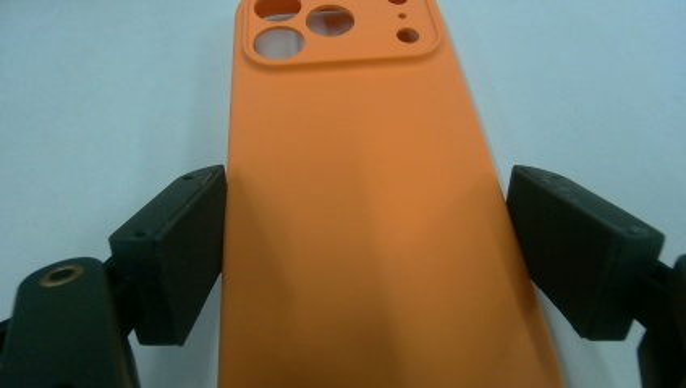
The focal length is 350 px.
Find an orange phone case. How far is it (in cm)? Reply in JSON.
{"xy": [379, 298], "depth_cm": 7.8}
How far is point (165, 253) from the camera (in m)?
0.062
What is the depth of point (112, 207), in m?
0.108
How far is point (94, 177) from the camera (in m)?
0.113
